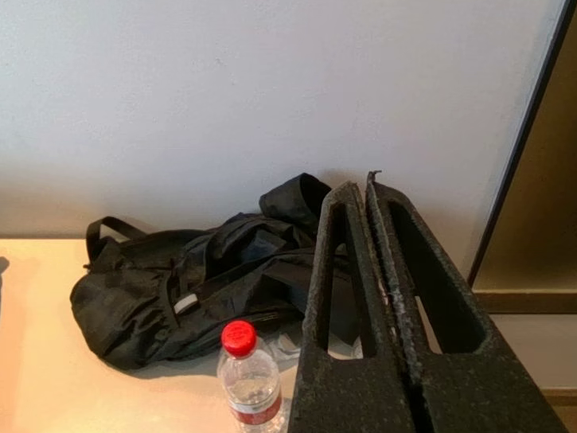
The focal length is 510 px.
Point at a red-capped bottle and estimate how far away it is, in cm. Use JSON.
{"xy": [247, 368], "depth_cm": 48.5}
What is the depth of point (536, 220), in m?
0.79
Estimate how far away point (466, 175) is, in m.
0.71
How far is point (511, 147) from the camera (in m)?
0.67
